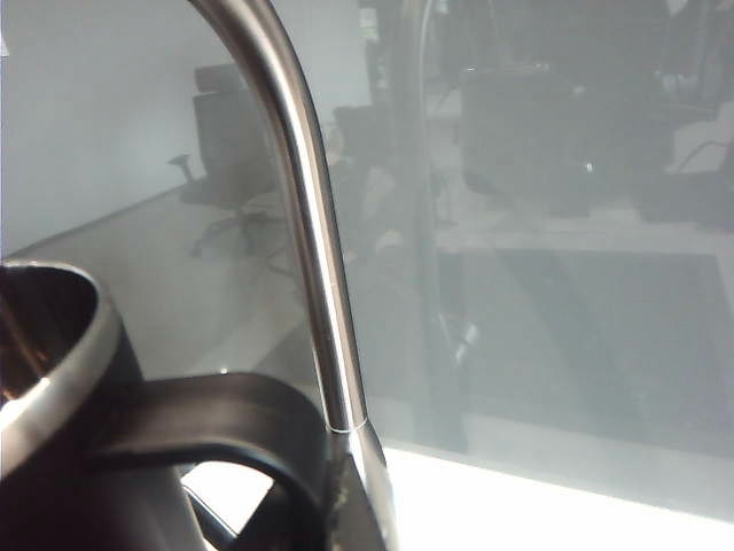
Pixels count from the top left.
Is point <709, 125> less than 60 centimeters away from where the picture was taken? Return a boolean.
True
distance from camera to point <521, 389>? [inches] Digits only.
12.8
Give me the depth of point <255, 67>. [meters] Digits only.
0.200
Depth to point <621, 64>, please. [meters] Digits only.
0.232
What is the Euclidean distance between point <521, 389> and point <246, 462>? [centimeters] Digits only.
27.9
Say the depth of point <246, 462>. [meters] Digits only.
0.074
